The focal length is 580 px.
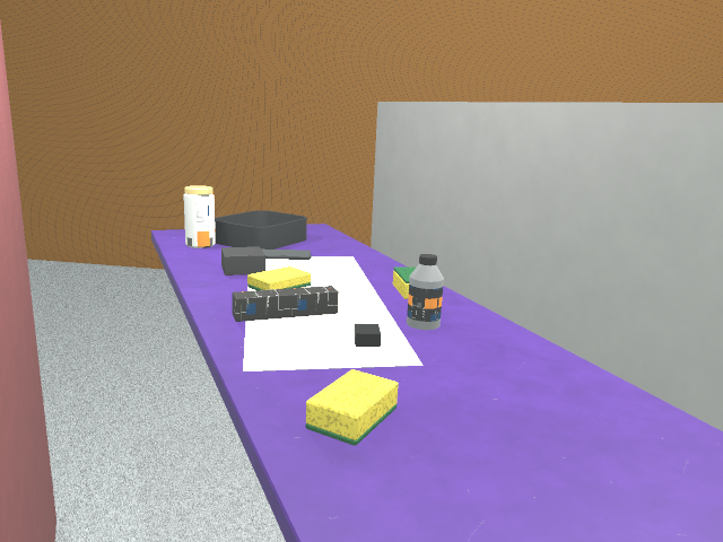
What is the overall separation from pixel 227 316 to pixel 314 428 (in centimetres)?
40.6

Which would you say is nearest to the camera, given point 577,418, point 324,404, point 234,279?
point 324,404

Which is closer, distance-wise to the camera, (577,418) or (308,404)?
(308,404)

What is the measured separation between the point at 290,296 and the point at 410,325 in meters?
0.212

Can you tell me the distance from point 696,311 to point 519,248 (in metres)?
0.427

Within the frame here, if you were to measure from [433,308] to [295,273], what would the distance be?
0.337 metres

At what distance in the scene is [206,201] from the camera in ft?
4.749

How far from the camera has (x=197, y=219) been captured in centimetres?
145.0

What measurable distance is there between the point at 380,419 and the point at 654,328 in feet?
1.843

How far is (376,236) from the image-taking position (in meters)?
1.929

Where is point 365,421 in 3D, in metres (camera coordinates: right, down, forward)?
(0.004, 0.167, 0.643)

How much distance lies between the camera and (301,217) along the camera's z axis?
1.637 m

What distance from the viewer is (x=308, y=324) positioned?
3.225 ft

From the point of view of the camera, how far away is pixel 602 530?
1.702ft

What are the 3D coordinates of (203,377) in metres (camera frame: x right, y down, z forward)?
(-0.744, 0.504, 2.741)

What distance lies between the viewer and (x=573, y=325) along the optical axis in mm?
1145

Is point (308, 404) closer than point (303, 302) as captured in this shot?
Yes

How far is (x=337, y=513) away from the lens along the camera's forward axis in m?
0.526

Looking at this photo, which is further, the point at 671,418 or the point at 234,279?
the point at 234,279

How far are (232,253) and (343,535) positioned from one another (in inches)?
33.51

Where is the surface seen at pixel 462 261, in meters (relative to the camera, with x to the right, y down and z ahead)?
(0.258, -0.024, 1.480)

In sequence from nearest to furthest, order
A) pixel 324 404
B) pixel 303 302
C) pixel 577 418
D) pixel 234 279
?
pixel 324 404, pixel 577 418, pixel 303 302, pixel 234 279

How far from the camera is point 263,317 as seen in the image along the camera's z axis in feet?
3.265
